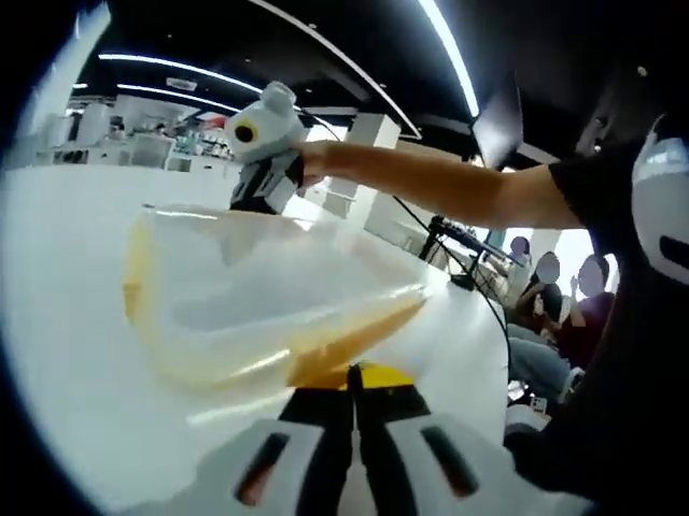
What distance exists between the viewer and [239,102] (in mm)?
4407

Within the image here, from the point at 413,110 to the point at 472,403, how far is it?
4641mm

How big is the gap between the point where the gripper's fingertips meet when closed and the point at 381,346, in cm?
10.5

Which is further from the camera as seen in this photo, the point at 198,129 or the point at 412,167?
the point at 198,129

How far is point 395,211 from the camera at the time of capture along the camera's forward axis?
5149 mm

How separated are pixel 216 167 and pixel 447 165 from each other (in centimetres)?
246.0

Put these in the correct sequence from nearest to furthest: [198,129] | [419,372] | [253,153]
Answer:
[419,372] < [253,153] < [198,129]

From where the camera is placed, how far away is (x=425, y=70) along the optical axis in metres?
2.186

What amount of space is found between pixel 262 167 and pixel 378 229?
524.9 cm

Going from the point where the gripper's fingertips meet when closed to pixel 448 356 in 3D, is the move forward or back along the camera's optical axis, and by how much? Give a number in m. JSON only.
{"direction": "forward", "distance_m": 0.110}

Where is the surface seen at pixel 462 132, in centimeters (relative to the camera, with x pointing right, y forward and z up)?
(226.9, 361.6, 249.3)

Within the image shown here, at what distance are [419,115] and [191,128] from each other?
5.304 m

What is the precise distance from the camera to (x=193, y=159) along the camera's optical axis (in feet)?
6.104

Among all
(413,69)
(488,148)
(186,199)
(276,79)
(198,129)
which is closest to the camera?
(186,199)

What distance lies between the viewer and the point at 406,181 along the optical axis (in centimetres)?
28.2

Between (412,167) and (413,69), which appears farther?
(413,69)

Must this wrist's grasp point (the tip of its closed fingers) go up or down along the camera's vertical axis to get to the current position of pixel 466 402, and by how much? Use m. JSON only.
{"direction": "down", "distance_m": 0.088}

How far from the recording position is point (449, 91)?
248.2cm

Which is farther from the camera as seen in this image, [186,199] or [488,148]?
[488,148]

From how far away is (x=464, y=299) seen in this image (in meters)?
0.493

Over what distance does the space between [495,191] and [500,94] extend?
60.7cm

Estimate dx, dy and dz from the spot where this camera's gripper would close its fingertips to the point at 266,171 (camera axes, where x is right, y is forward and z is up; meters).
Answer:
(-0.089, 0.103, 0.146)

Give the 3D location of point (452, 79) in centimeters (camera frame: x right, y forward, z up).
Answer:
(142.7, 213.7, 245.3)

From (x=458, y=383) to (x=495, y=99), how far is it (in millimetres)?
826

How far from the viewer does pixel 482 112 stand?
20.60 inches

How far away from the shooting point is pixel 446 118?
11.150 feet

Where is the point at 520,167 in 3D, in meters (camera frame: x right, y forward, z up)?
(3.385, 3.248, 1.781)
